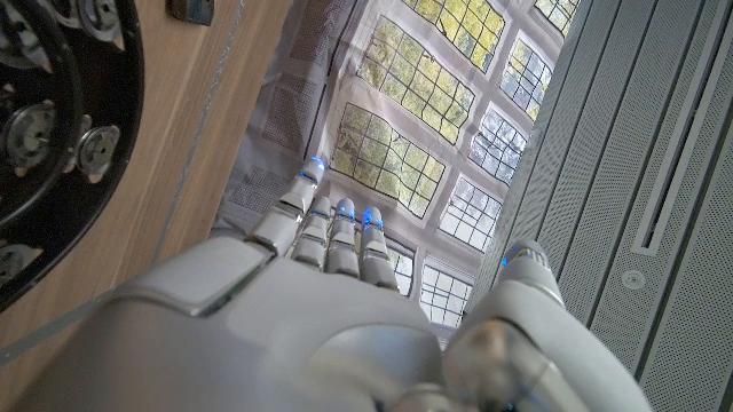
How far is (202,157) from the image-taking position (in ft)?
1.48

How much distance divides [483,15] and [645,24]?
53.94 inches

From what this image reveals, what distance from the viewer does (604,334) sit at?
3.593 ft

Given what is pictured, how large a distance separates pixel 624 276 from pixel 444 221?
3.072 feet

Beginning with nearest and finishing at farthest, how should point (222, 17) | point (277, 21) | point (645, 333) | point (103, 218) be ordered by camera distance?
point (103, 218)
point (222, 17)
point (277, 21)
point (645, 333)

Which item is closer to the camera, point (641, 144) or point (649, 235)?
point (649, 235)

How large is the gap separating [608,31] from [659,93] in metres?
0.62

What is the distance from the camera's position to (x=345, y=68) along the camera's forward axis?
63.9cm

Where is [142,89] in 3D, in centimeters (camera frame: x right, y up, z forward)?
(-16.8, 8.5, 18.7)

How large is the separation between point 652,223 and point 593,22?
137.4 cm

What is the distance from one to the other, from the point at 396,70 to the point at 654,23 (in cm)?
166.0

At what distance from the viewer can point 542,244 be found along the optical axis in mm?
1492

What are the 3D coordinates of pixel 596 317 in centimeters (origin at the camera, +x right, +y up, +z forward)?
(101.2, -42.6, 114.0)

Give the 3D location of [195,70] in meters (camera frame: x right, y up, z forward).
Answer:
(-0.232, 0.177, 0.335)

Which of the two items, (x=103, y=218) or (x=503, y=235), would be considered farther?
(x=503, y=235)

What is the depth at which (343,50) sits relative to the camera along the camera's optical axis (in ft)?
2.08

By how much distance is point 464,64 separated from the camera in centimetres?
74.4

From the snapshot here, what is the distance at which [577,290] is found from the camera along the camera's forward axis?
4.084ft

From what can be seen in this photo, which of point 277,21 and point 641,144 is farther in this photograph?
point 641,144

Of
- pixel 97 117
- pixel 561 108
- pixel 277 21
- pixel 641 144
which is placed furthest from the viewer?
pixel 561 108

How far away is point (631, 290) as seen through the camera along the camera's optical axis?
1058mm

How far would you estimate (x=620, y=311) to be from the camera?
1.07 m

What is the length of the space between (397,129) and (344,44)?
0.23 metres
